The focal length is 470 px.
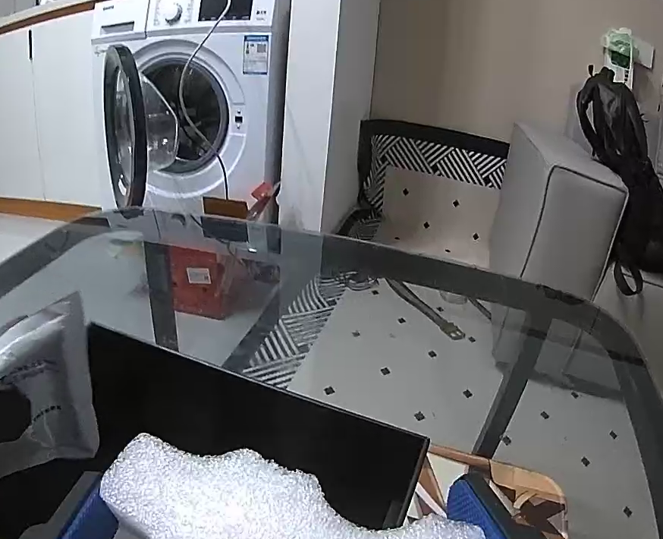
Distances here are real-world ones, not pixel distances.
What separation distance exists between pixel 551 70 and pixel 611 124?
0.706 meters

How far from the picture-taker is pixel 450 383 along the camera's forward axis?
1.140 feet

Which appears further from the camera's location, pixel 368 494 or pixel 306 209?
pixel 306 209

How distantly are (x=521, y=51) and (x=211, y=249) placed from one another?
1.427 meters

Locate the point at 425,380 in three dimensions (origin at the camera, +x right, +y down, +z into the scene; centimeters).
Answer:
(7.4, 8.4, 34.8)

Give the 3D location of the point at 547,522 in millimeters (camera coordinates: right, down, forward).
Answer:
(126, 134, 213)

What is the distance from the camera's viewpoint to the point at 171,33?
111.5cm

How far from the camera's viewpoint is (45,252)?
0.458 m

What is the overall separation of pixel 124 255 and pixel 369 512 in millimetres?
387

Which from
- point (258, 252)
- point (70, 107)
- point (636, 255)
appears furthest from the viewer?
point (70, 107)

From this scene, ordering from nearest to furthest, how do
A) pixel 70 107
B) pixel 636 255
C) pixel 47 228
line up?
1. pixel 636 255
2. pixel 70 107
3. pixel 47 228

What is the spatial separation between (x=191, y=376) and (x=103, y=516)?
0.364 feet

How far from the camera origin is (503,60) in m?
1.438

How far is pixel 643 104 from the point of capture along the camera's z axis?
4.085 ft

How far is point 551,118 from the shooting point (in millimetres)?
1465

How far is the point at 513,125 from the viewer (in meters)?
1.525

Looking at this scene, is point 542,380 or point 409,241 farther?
point 409,241

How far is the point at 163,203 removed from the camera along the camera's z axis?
1.333 m

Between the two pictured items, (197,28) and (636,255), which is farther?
(197,28)

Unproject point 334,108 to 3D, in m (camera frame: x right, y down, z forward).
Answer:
(0.016, -0.430, 1.193)

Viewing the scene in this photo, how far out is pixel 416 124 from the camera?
1609 millimetres

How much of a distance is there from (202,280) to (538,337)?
0.331m

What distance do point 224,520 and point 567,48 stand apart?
5.701ft
